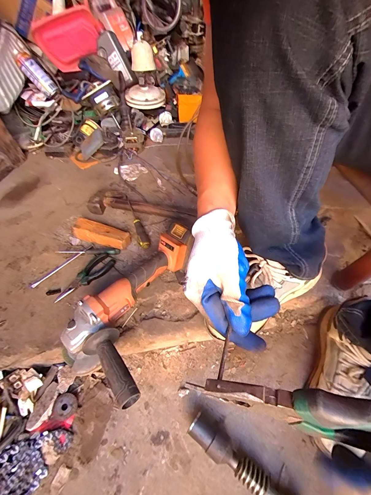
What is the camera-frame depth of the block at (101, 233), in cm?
65.0
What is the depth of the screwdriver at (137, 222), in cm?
67.8
